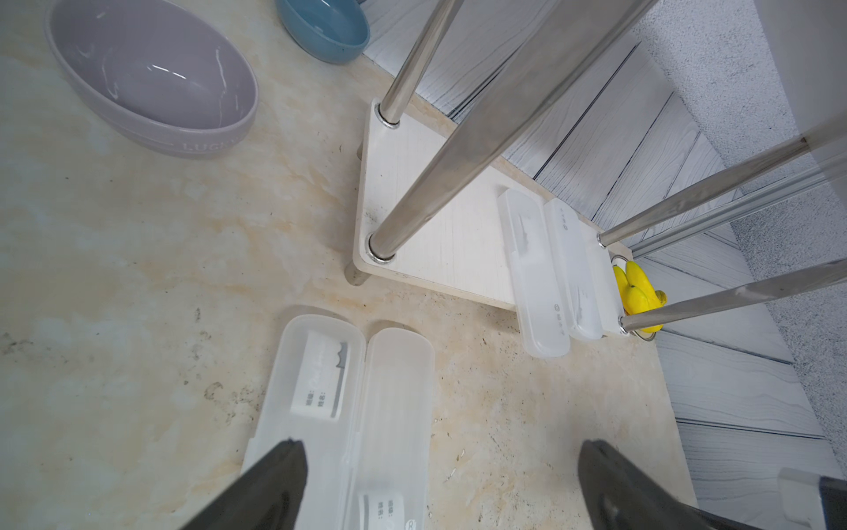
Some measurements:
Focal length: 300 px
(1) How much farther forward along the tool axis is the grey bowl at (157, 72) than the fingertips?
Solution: Roughly 22.9 cm.
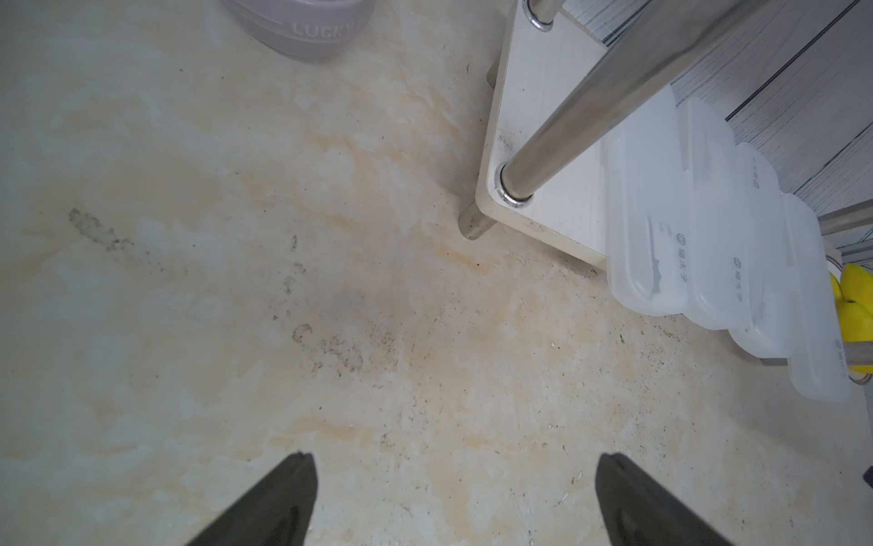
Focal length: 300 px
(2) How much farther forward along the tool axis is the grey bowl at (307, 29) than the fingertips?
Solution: Roughly 16.4 cm.
